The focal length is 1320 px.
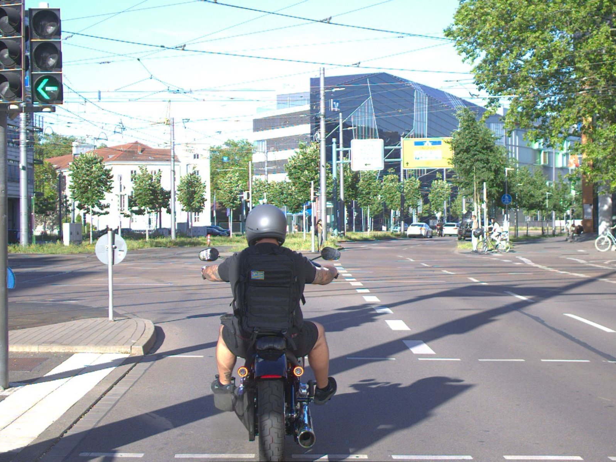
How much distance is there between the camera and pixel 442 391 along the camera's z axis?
1169 cm

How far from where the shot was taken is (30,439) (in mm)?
8891

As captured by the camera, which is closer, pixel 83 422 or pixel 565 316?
pixel 83 422

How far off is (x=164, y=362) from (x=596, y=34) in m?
54.7

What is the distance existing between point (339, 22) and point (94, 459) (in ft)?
64.0

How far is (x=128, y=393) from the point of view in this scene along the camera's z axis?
11262 millimetres

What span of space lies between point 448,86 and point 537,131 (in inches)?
1102

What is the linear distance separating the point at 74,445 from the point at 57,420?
98cm

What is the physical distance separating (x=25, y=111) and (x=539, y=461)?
5.22 meters

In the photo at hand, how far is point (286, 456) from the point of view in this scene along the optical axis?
7.28 metres

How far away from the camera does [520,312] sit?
21.1 metres

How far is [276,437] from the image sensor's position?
23.9 feet

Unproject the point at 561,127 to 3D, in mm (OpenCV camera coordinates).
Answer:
(12793, -5209, 66628)

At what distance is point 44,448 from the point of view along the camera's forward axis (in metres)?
8.60

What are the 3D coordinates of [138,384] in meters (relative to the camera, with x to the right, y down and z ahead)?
(-1.53, 1.38, 11.91)

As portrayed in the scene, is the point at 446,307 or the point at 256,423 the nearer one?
the point at 256,423

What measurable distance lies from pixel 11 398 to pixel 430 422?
348cm

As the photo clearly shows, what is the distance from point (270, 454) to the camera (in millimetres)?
7914

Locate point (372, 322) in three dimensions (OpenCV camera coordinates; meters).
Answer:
(0.92, 1.30, 18.92)

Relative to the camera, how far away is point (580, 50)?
58461 mm

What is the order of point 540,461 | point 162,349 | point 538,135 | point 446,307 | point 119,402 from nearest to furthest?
point 540,461
point 119,402
point 162,349
point 446,307
point 538,135

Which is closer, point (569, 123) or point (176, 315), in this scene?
point (176, 315)

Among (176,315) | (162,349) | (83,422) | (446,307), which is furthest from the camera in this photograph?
(446,307)
